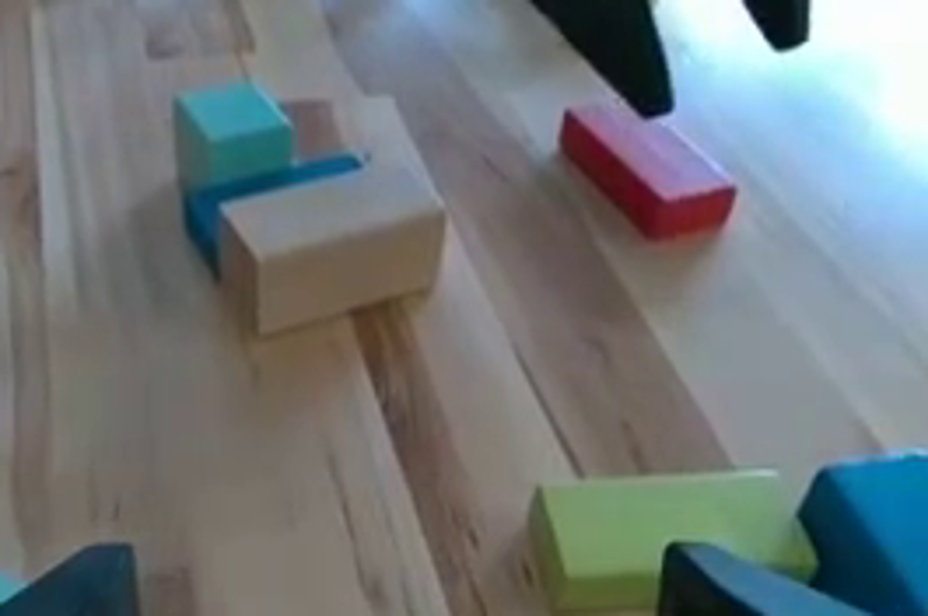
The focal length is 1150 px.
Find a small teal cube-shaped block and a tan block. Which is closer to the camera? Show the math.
Small teal cube-shaped block: pixel (232, 127), depth ≈ 35.5 cm
Tan block: pixel (334, 246), depth ≈ 31.9 cm
Depths: 31.9 < 35.5
Answer: tan block
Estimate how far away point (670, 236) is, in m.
0.37
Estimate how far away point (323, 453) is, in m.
0.30
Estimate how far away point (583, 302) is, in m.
0.35
